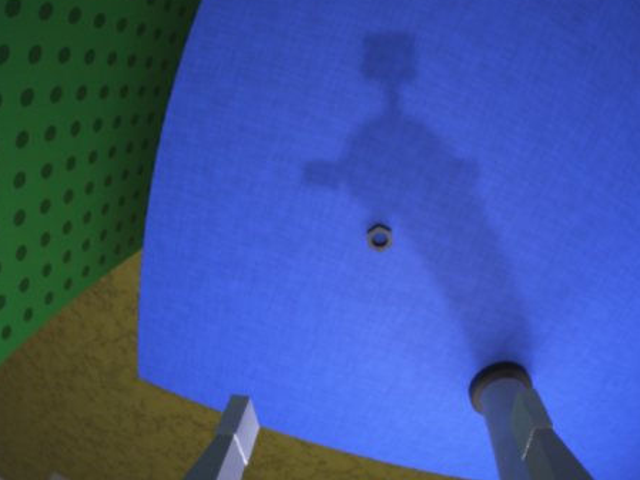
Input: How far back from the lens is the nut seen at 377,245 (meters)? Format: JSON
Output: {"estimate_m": 0.396}
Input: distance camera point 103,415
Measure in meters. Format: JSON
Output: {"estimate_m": 1.774}
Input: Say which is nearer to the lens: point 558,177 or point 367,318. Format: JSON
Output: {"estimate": "point 558,177"}
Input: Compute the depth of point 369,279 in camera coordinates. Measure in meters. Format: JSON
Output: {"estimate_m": 0.420}
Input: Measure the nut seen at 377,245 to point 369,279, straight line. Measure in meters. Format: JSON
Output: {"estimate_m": 0.046}
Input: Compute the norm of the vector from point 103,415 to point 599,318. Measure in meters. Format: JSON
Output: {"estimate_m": 2.331}
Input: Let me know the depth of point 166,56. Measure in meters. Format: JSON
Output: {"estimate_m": 0.689}
